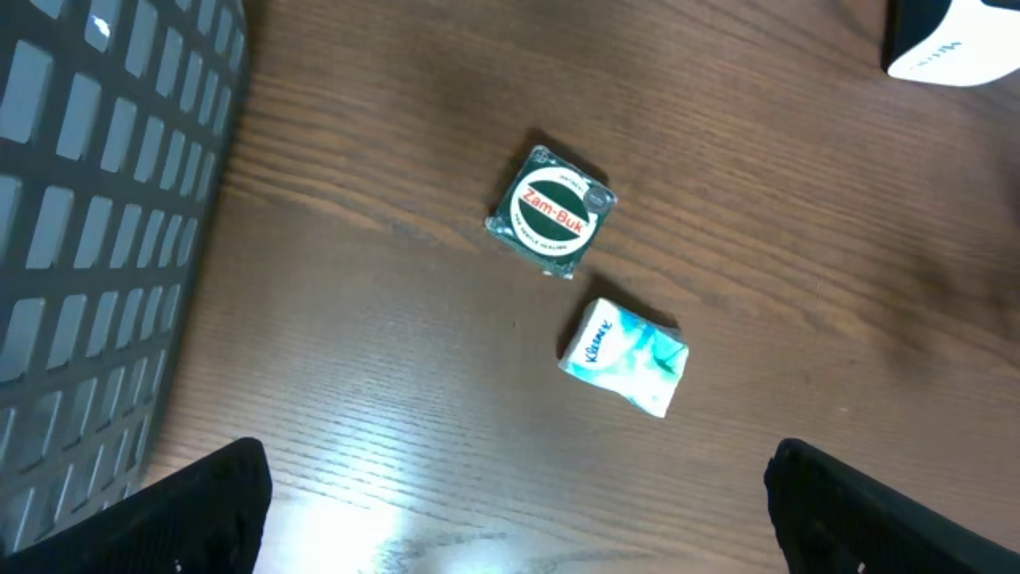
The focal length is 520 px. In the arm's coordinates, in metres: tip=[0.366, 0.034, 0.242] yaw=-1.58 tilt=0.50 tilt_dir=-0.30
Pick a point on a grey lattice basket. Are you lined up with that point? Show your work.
Grey lattice basket: pixel (121, 69)
Where the gripper would land: (454, 345)
Offset right in the picture ≈ -0.121 m
Offset up in the picture ≈ 0.110 m
Picture right, in the arm's axes = (cos(yaw), sin(yaw)) = (cos(-1.58), sin(-1.58)) = (-0.009, -1.000)
Picture up, in the arm's axes = (-sin(yaw), cos(yaw)) = (1.000, -0.009)
Move = offset right · picture right + offset up · picture up = -0.121 · (-0.009, -1.000) + 0.110 · (1.000, -0.009) = (0.111, 0.120) m
New position = tip + move = (0.366, 0.034) + (0.111, 0.120) = (0.477, 0.154) m
Length of the move = √(0.111² + 0.120²) = 0.163 m
Lined up (within 0.02 m)? 0.163 ≥ 0.02, so no
